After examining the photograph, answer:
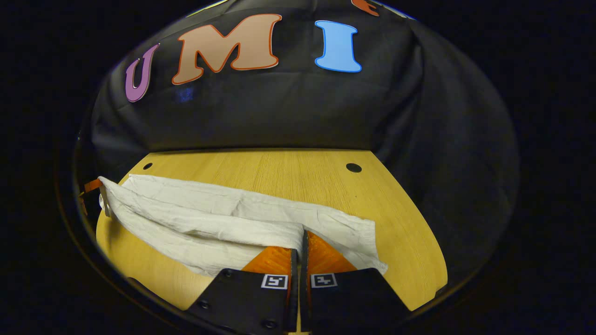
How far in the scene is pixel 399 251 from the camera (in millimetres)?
221

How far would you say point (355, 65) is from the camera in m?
0.363

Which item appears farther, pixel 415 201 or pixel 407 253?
pixel 415 201

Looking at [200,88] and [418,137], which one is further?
[418,137]

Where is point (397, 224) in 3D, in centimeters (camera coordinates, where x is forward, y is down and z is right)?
(28.4, 14.3, 23.7)

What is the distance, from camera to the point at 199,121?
0.447 metres

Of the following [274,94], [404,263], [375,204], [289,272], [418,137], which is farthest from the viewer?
[418,137]

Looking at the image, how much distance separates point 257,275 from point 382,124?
660mm

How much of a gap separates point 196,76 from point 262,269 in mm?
601

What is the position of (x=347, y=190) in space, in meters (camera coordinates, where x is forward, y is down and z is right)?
(0.388, 0.058, 0.132)

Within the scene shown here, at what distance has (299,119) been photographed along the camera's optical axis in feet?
1.602

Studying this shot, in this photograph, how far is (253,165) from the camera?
0.471 meters

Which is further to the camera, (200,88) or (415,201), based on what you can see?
(415,201)

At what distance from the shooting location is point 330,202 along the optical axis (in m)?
0.351

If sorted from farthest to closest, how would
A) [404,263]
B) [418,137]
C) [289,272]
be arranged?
[418,137], [404,263], [289,272]

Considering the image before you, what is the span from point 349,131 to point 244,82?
1.409ft

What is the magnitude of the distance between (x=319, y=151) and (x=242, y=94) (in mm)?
367

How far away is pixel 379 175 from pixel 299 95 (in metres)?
0.399

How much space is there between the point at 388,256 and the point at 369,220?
0.104 meters

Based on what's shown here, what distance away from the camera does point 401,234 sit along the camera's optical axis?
0.256 meters

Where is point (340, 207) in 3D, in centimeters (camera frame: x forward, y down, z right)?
(33.5, 9.7, 9.8)

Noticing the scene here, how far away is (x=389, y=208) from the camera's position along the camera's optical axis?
1.073 ft

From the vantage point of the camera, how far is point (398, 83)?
15.84 inches
